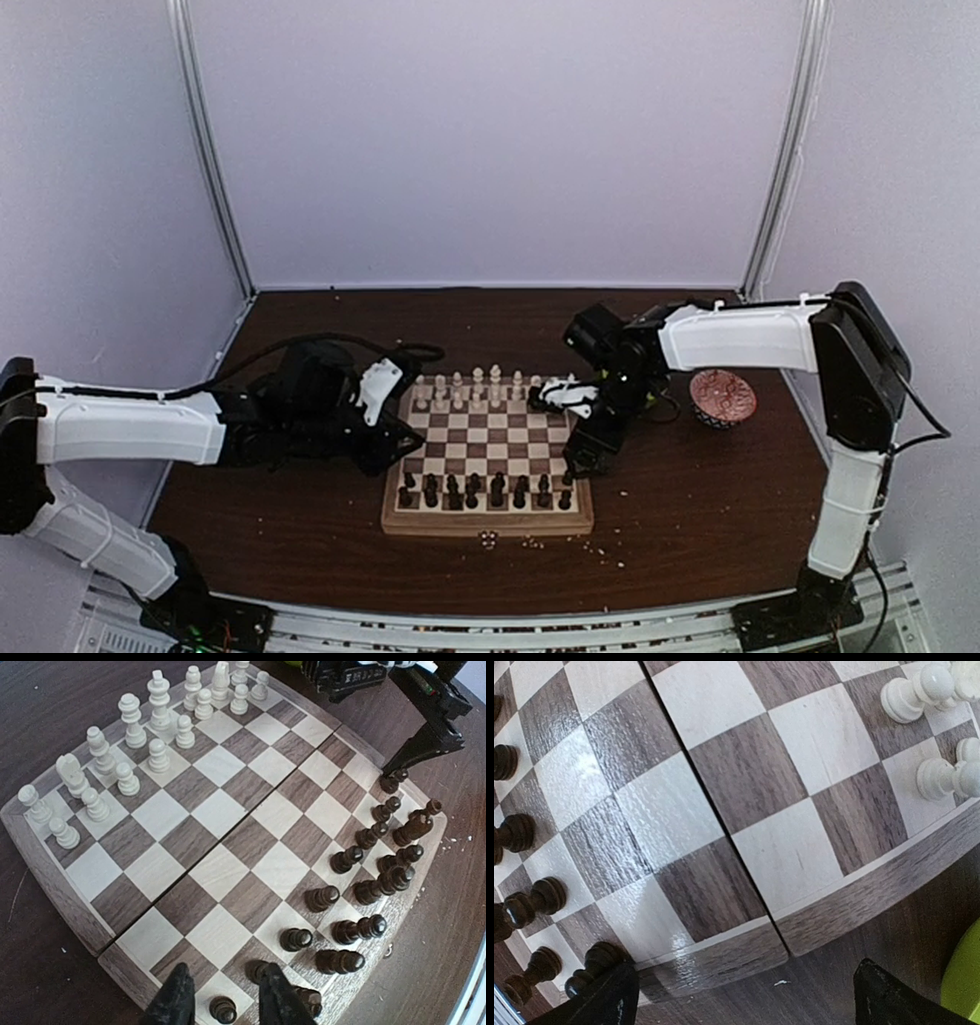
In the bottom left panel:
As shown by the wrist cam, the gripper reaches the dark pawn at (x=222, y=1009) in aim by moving down.
